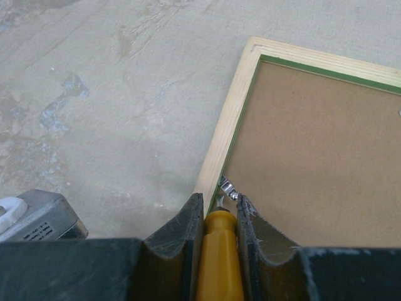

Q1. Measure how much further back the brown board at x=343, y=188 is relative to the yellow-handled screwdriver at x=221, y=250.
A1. 92 mm.

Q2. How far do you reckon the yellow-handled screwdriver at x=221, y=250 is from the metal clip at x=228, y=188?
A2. 109 mm.

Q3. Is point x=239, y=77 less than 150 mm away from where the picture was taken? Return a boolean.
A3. False

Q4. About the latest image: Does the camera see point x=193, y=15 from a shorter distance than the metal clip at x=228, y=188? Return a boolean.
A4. False

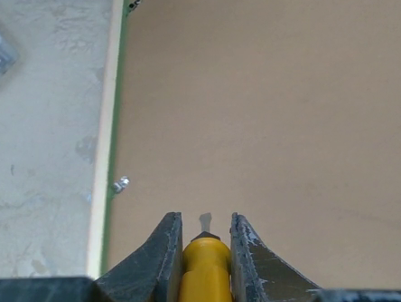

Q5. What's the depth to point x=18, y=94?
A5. 453 mm.

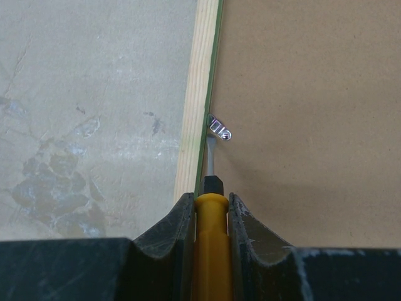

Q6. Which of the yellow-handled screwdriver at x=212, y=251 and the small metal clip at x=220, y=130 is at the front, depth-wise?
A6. The yellow-handled screwdriver.

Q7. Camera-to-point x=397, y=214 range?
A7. 158 mm.

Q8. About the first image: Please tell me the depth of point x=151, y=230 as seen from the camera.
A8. 214 mm.

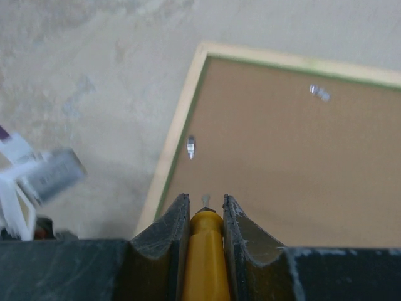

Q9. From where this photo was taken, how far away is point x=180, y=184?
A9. 290 mm.

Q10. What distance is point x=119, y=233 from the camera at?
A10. 296 mm.

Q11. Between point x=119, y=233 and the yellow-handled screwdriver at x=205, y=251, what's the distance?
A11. 223 mm.

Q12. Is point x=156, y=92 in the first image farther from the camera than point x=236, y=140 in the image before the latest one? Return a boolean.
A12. True

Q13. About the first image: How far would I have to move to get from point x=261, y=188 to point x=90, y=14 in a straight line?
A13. 238 mm.

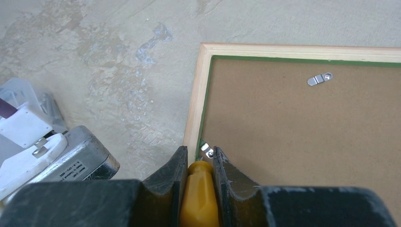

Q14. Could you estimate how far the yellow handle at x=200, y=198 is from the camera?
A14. 90 mm.

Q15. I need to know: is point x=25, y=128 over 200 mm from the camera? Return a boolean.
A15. False

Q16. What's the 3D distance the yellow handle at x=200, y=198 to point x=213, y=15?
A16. 225 mm.

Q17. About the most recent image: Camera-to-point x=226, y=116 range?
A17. 217 mm.

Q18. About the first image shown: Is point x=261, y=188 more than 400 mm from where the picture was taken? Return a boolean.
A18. False

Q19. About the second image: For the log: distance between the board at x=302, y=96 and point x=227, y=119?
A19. 66 mm.

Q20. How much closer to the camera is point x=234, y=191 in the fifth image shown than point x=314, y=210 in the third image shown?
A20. 103 mm.

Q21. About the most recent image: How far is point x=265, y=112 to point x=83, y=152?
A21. 165 mm.

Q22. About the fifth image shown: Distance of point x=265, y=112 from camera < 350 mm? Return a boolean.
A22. True

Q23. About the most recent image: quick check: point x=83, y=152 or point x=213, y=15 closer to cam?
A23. Point x=83, y=152.

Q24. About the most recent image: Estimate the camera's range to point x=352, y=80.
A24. 200 mm.

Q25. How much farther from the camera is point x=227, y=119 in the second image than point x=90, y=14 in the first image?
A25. 58 mm.

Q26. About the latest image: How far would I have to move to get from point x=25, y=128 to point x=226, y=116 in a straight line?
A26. 160 mm.

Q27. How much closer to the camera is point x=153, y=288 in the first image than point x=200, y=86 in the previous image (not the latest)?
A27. 270 mm.

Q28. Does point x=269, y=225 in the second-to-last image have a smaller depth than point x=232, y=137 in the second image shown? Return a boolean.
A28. True

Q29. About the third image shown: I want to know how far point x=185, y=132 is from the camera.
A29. 193 mm.

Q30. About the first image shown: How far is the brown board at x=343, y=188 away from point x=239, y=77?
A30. 122 mm.

